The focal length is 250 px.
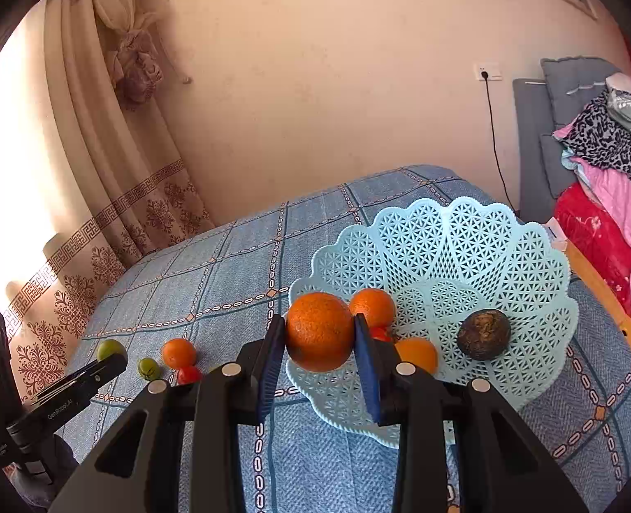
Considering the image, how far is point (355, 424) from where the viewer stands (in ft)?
0.37

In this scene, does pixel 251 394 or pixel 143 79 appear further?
pixel 143 79

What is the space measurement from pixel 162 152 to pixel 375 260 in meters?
1.13

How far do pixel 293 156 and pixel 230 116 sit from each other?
13.76 inches

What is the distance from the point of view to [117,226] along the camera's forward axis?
0.60 metres

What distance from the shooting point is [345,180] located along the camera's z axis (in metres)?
1.15

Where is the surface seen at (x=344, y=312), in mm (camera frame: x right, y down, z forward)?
(13, 26, 115)

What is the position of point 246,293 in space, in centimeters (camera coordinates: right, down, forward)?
(-9.0, 4.8, 32.1)

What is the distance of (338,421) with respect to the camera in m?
0.12

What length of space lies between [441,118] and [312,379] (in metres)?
1.24

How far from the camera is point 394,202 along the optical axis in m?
0.37

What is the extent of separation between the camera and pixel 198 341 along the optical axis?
0.28m

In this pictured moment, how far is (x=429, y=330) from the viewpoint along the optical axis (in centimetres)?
18.6

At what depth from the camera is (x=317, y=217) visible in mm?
428

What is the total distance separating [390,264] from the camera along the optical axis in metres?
0.25

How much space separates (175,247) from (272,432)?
536 millimetres

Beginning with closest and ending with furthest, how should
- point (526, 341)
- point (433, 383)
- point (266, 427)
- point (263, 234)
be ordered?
point (433, 383) < point (526, 341) < point (266, 427) < point (263, 234)

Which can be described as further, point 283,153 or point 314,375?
point 283,153

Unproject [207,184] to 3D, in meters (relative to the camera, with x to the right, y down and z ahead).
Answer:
(-0.535, -0.358, 1.138)

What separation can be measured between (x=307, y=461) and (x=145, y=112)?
4.177 ft

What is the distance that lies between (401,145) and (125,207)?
1.15 meters

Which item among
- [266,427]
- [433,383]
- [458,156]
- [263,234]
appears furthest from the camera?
[458,156]

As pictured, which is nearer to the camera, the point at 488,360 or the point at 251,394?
the point at 251,394
